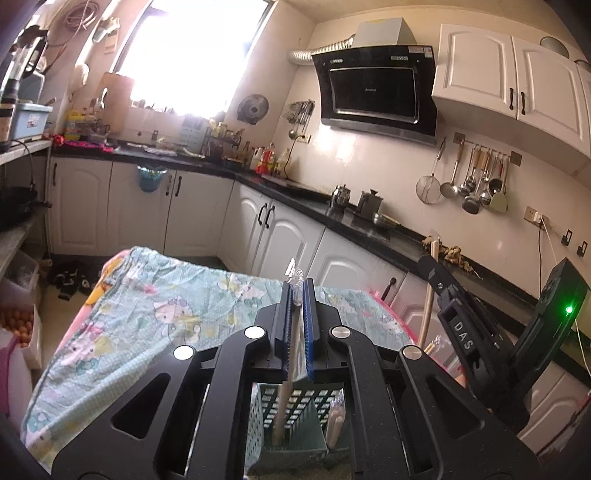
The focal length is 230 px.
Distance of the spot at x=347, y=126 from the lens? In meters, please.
Approx. 1.445 m.
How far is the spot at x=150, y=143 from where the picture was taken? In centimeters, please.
Approx. 139.6 cm.
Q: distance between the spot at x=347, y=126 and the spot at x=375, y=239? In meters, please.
Approx. 1.036 m.
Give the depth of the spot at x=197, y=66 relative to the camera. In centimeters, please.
Approx. 138.8 cm.
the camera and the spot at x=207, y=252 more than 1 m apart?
Yes.
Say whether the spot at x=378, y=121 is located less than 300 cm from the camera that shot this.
Yes.
